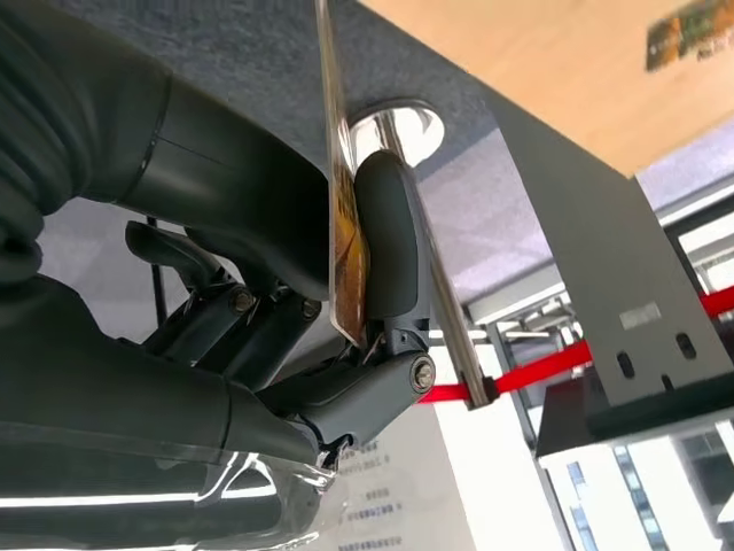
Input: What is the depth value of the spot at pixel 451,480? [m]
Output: 2.93 m.
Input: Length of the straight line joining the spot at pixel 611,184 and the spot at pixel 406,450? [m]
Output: 2.59 m.
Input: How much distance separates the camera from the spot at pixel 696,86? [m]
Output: 0.41 m.
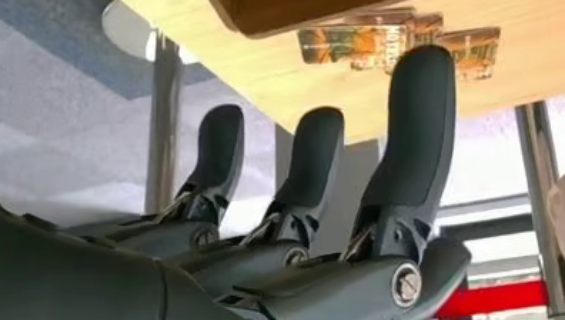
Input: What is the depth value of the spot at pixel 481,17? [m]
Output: 0.48 m.
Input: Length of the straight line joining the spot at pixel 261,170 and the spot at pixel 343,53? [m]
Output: 2.38 m.
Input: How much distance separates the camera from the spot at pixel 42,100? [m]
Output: 2.20 m.
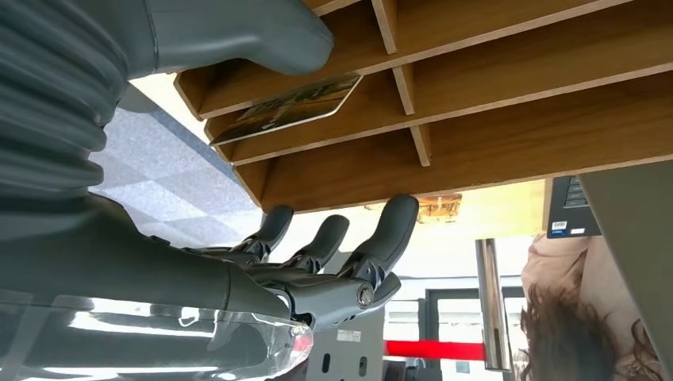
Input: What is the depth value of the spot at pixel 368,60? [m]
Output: 0.13 m.
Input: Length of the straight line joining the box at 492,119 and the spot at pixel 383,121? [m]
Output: 0.05 m.
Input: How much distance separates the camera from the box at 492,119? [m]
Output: 0.16 m.
